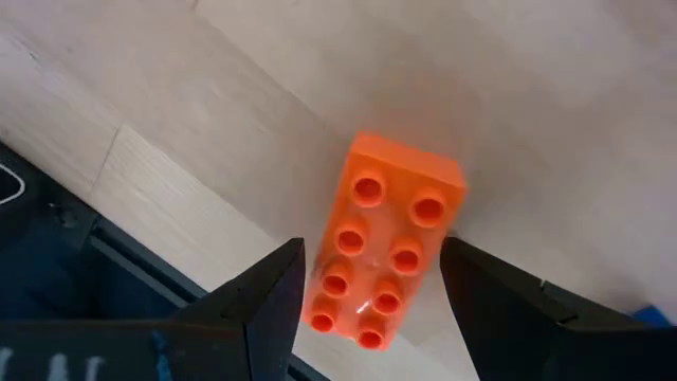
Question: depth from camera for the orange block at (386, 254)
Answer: Roughly 10.3 centimeters.

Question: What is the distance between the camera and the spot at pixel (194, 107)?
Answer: Roughly 12.0 centimeters.

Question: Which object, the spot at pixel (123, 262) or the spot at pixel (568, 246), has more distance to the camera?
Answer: The spot at pixel (123, 262).

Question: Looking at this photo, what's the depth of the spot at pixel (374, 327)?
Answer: Roughly 11.2 centimeters.

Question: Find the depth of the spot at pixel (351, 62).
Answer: Roughly 10.3 centimeters.

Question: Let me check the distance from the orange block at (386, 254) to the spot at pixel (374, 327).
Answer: Roughly 2.7 centimeters.

